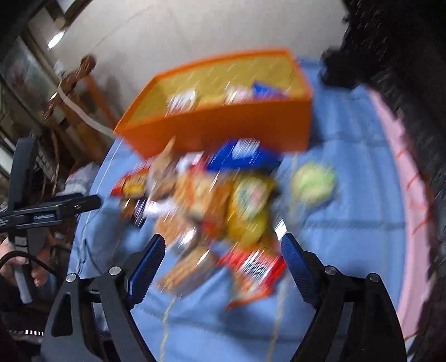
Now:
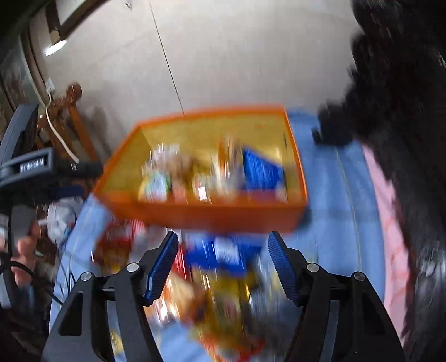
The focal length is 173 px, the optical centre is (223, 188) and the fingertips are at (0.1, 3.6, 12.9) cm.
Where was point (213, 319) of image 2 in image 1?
[236, 219]
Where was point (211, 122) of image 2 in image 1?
[224, 65]
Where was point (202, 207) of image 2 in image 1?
[221, 111]
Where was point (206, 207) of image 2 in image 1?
[225, 109]
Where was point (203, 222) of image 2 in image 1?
[221, 139]
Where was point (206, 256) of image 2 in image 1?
[226, 159]
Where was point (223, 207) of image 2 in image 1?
[239, 105]
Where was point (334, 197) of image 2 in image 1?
[343, 124]
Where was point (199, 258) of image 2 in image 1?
[219, 163]
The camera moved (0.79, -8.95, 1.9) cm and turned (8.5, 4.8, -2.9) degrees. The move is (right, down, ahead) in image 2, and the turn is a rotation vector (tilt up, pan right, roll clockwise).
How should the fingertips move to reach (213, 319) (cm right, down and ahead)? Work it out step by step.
Match in image 1: (236, 219)
Lens distortion: too large to triangulate
Depth by eye: about 16.9 cm
Right of the camera: about -1.2 cm
Down from the camera: about 16.4 cm
Offset = (right, down, depth) - fingertips = (-1.2, 16.4, 16.9) - (0.1, 3.6, 12.9) = (-1.3, 12.8, 4.0) cm
Between the fingers? no
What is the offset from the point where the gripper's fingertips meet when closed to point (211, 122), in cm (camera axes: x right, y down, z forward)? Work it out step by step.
Match in image 1: (224, 65)
Lens distortion: too large to triangulate
Depth by eye: about 31.7 cm
Right of the camera: about -2.3 cm
Down from the camera: about -12.8 cm
Offset = (right, down, depth) - fingertips = (-2.3, -12.8, 31.7) - (0.1, 3.6, 12.9) = (-2.4, -16.4, 18.8) cm
Between the fingers? no
